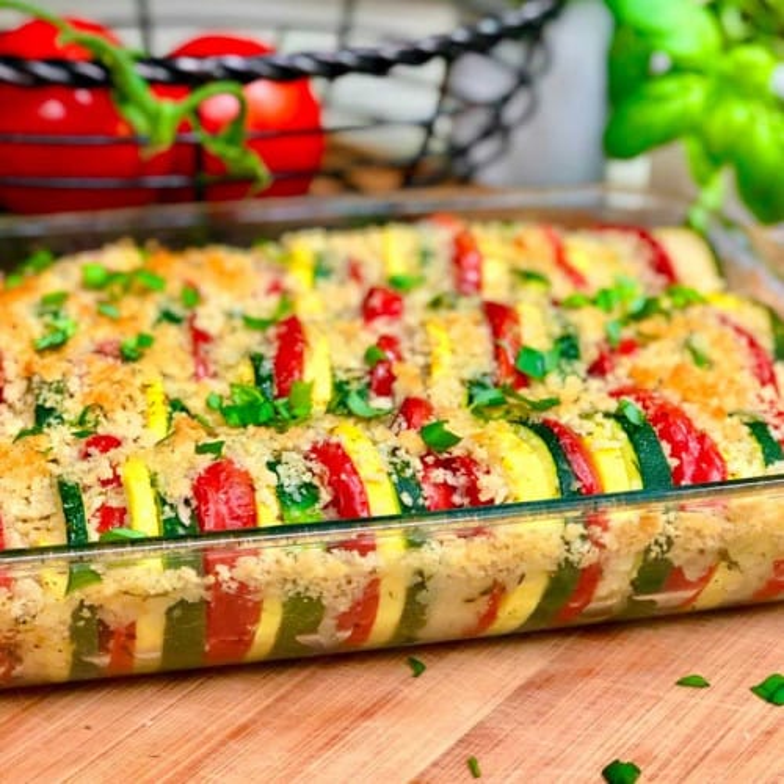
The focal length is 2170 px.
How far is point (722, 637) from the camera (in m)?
0.584
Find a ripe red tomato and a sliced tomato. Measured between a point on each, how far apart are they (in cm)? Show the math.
Ripe red tomato: at (261, 118), depth: about 74.7 cm
Sliced tomato: at (237, 598), depth: about 53.5 cm
Difference in the image plane: about 14.5 cm
Depth difference = 74.7 - 53.5 = 21.2 cm
Distance = sqrt(difference in the image plane^2 + depth difference^2) = sqrt(14.5^2 + 21.2^2) = 25.7 cm
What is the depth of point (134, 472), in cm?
55.3
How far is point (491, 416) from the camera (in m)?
0.593
